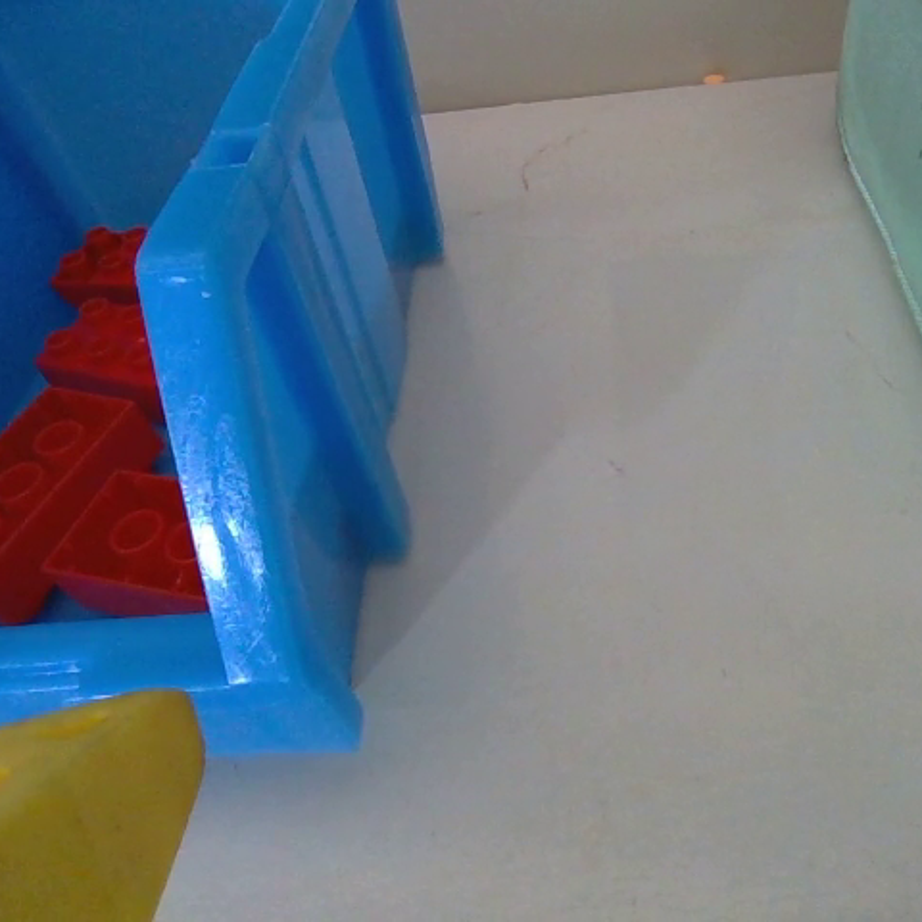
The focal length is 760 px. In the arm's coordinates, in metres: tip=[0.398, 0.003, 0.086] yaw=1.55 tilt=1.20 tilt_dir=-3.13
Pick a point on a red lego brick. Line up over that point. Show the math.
Red lego brick: at (18, 498)
Spot straight below the gripper: (599, 877)
Error right in the image ≈ -0.146 m
Error up in the image ≈ 0.080 m
Image right, in the arm's axes = (cos(yaw), sin(yaw)) = (cos(1.55), sin(1.55)) = (0.021, 1.000)
Image up, in the arm's axes = (-sin(yaw), cos(yaw)) = (-1.000, 0.021)
Move = error right × image right + error up × image up = -0.146 × (0.021, 1.000) + 0.080 × (-1.000, 0.021) = (-0.083, -0.144) m
Target = tip + move = (0.398, 0.003) + (-0.083, -0.144) = (0.315, -0.141) m
Distance to move = √((-0.083)² + (-0.144)²) = 0.166 m
Lined up before moving (within 0.02 m)? 0.166 ≥ 0.02, so no
